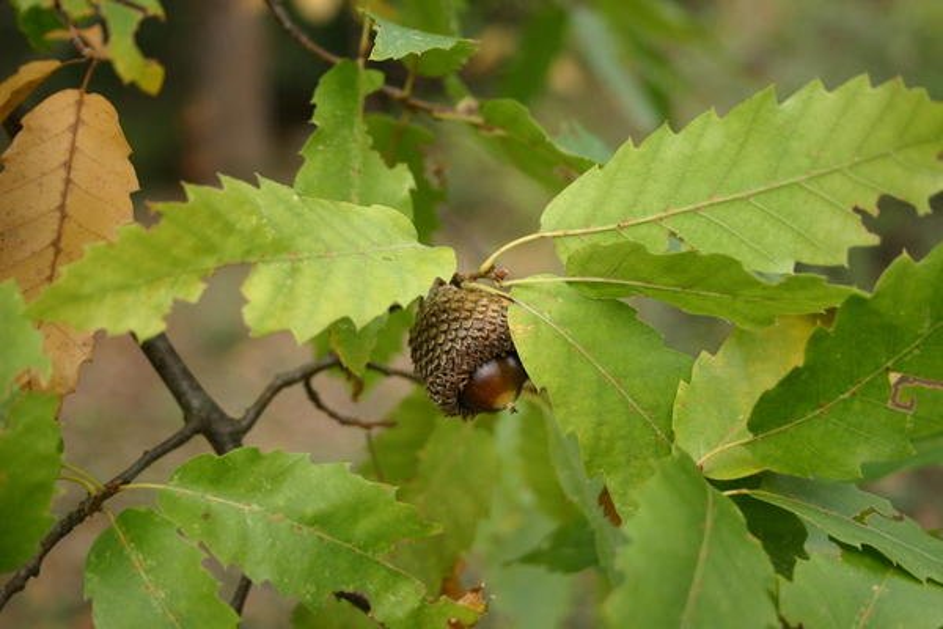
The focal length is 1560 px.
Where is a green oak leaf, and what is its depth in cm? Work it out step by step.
Pixel: (272, 250)
Opposite edges: (30, 307), (448, 250)
Apparent size = √((448 - 30)² + (307 - 250)²) = 422 px
Real size ≈ 7.3 cm
Depth = focal length × real size / apparent size = 1560 × 7.3 / 422 = 27.0 cm
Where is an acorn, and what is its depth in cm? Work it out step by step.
Pixel: (465, 351)
Opposite edges: (437, 280), (489, 411)
Apparent size = √((489 - 437)² + (411 - 280)²) = 141 px
Real size ≈ 2.8 cm
Depth = focal length × real size / apparent size = 1560 × 2.8 / 141 = 31.0 cm
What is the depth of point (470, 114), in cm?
35.9
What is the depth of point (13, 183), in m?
0.30
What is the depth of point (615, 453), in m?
0.28
